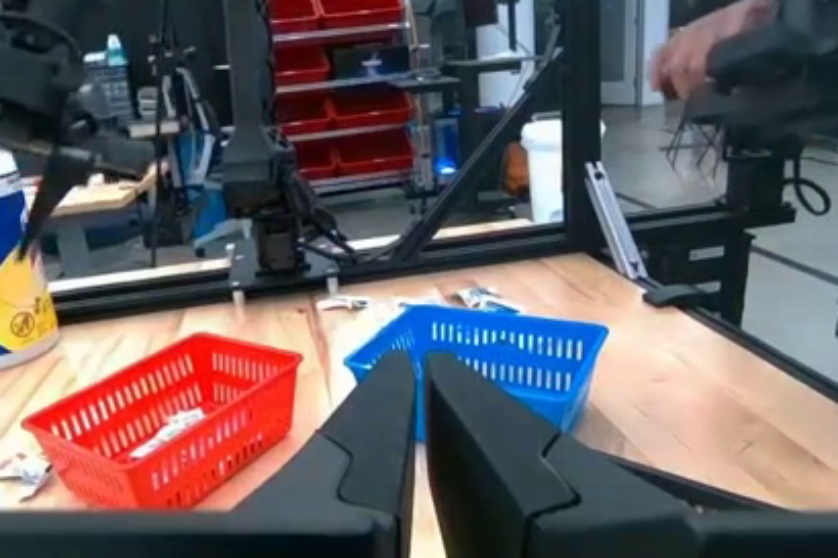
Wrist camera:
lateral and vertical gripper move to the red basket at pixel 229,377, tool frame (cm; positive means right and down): (-11.1, 19.3)
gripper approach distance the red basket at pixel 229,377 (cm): 34.8
